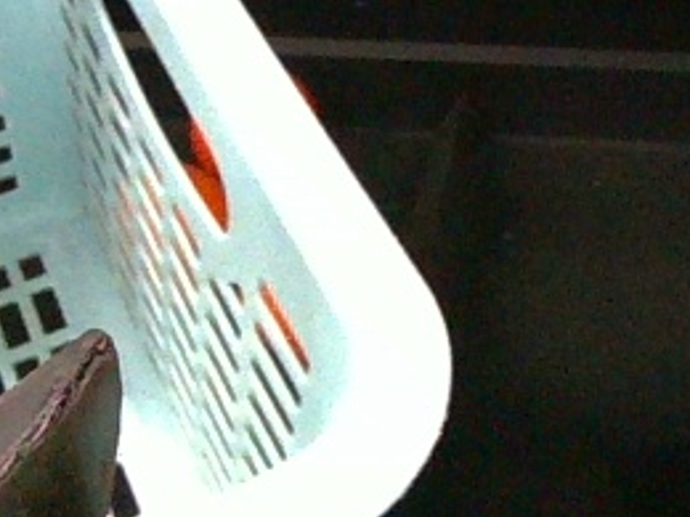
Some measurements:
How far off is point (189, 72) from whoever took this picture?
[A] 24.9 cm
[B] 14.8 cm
[A] 24.9 cm
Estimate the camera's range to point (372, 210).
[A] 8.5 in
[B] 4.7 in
[A] 8.5 in
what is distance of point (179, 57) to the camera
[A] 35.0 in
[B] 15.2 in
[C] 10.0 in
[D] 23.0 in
[C] 10.0 in
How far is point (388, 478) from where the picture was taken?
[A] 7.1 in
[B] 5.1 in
[A] 7.1 in
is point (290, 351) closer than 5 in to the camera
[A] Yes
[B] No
[B] No
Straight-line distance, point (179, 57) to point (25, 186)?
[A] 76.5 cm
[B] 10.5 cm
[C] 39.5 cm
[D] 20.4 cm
[D] 20.4 cm
